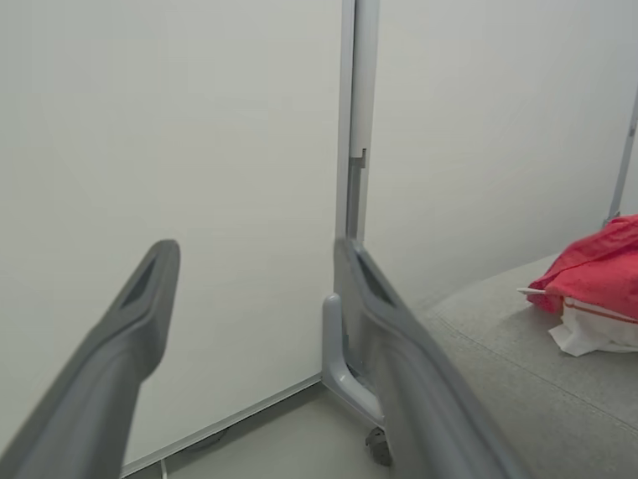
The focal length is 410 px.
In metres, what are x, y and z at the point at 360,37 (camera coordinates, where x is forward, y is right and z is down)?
(0.666, 0.067, -0.330)

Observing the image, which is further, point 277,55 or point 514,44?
point 514,44

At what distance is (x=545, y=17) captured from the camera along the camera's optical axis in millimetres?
966

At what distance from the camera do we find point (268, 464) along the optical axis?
715 mm

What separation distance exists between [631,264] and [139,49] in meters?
0.547

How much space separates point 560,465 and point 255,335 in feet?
1.444

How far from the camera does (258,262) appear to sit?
0.654 metres

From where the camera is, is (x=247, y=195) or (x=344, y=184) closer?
(x=247, y=195)

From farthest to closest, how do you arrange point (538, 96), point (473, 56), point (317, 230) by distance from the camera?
point (538, 96), point (473, 56), point (317, 230)

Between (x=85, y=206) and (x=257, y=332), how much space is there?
0.350m

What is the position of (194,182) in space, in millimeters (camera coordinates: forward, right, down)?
(546, -169, -79)

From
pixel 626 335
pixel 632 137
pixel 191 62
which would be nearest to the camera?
pixel 626 335

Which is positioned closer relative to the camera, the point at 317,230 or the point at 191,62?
the point at 191,62

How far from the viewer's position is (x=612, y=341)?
1.406 ft

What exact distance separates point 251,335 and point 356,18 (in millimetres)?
547

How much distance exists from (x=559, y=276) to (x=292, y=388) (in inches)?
20.22

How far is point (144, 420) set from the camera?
0.596 metres

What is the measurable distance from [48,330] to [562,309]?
1.915ft

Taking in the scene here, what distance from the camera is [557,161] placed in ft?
3.946

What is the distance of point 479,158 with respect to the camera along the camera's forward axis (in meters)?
0.959

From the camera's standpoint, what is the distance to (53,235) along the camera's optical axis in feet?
1.472

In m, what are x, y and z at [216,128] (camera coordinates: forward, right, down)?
(0.545, -0.139, -0.152)

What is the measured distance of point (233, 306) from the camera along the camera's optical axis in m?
0.646
